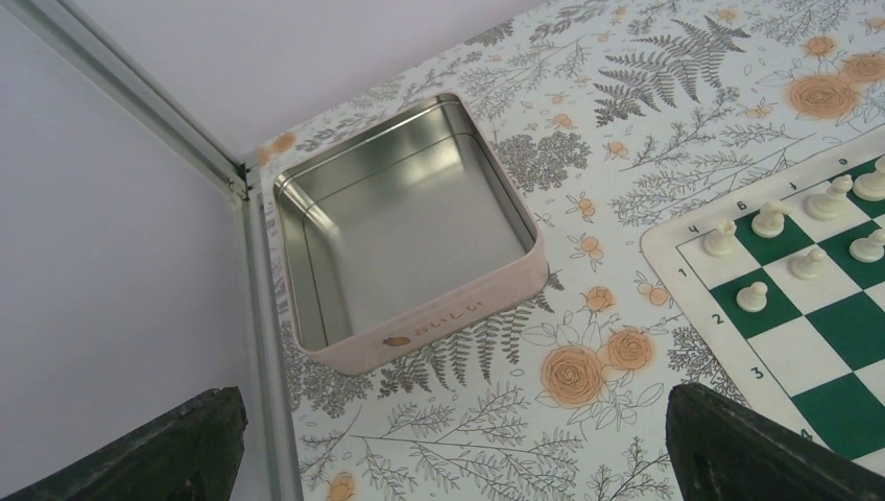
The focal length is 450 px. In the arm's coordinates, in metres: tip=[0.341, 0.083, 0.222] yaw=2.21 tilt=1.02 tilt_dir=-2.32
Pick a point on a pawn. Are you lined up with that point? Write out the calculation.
Pawn: at (806, 265)
Where the gripper would land if lowered vertically: (555, 486)
Gap right in the picture ≈ 0.171 m
Gap up in the picture ≈ 0.118 m
Picture right, in the arm's axes = (cos(yaw), sin(yaw)) = (cos(2.21), sin(2.21)) = (-0.597, 0.803)
Picture up, in the arm's axes = (-sin(yaw), cos(yaw)) = (-0.803, -0.597)
Move = gap right × picture right + gap up × picture up = 0.171 × (-0.597, 0.803) + 0.118 × (-0.803, -0.597) = (-0.197, 0.067) m
New position = tip + move = (0.341, 0.083) + (-0.197, 0.067) = (0.144, 0.150) m
Length of the move = √((-0.197)² + 0.067²) = 0.208 m
Lined up (within 0.02 m)? 0.208 ≥ 0.02, so no
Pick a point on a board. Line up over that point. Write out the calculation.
Board: at (800, 350)
Where the gripper would land if lowered vertically: (555, 486)
Gap right in the picture ≈ 0.152 m
Gap up in the picture ≈ 0.067 m
Picture right, in the arm's axes = (cos(yaw), sin(yaw)) = (cos(2.21), sin(2.21)) = (-0.597, 0.803)
Picture up, in the arm's axes = (-sin(yaw), cos(yaw)) = (-0.803, -0.597)
Move = gap right × picture right + gap up × picture up = 0.152 × (-0.597, 0.803) + 0.067 × (-0.803, -0.597) = (-0.145, 0.082) m
New position = tip + move = (0.341, 0.083) + (-0.145, 0.082) = (0.196, 0.165) m
Length of the move = √((-0.145)² + 0.082²) = 0.167 m
Lined up to begin with (within 0.02 m)? 0.167 ≥ 0.02, so no
